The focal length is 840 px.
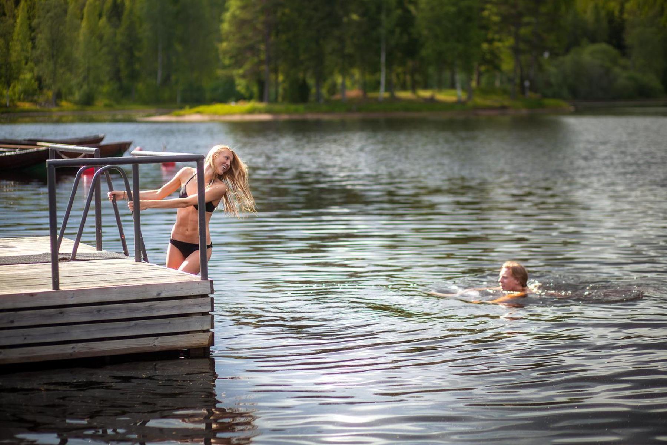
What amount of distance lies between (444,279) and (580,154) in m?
32.1

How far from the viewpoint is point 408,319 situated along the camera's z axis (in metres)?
10.4

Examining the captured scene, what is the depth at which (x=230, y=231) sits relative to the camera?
18.3 meters

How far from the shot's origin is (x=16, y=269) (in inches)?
350

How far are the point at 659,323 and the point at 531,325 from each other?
154 cm

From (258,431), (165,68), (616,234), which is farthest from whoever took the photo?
(165,68)

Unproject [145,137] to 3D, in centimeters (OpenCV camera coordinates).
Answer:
(-1276, -576, 5678)

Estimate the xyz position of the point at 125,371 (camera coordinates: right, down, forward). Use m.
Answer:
(-2.01, 1.43, 8.09)

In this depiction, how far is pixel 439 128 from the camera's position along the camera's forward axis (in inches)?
2785

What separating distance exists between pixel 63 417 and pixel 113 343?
42.8 inches

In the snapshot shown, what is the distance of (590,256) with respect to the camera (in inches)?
586

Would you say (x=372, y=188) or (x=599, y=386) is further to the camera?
(x=372, y=188)

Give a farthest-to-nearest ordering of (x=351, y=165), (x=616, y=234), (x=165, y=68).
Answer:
1. (x=165, y=68)
2. (x=351, y=165)
3. (x=616, y=234)

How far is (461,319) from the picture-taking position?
34.4ft

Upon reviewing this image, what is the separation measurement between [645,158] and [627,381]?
34229mm

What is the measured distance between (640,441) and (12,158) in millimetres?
24247

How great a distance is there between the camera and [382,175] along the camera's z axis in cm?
3309

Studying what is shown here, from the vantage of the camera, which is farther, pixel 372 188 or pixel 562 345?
pixel 372 188

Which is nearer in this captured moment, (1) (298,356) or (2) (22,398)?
(2) (22,398)

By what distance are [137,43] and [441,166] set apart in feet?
61.5

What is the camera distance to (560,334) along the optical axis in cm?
973

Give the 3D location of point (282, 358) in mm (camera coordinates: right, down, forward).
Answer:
(-522, 1407, 8664)

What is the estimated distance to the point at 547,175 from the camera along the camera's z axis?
106 feet
